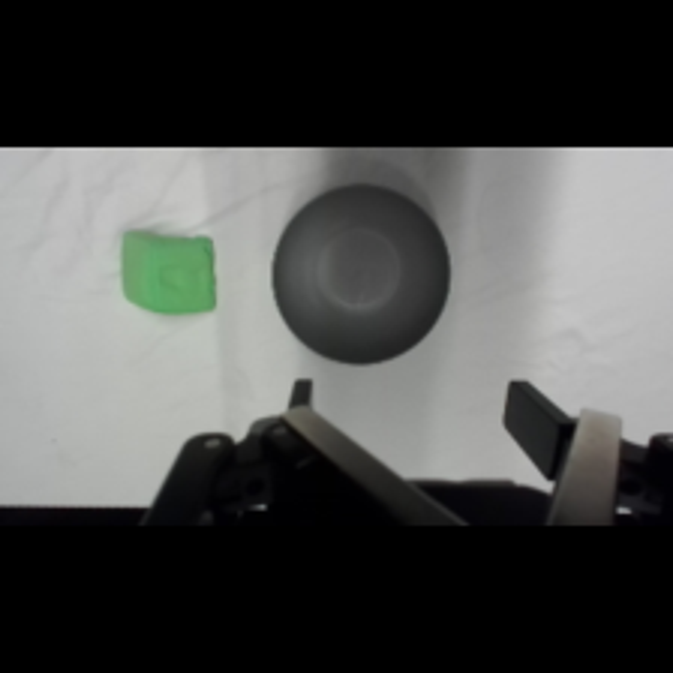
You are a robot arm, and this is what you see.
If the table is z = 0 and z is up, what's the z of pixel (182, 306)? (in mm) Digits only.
30
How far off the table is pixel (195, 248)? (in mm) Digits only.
22
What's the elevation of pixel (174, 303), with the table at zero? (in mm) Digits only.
36
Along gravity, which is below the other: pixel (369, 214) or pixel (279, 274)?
pixel (369, 214)
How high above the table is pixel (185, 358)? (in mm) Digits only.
0
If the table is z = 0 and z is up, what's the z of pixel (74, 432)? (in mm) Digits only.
0
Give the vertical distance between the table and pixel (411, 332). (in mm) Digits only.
44
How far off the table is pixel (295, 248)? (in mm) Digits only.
30
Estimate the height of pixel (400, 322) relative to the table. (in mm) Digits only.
26
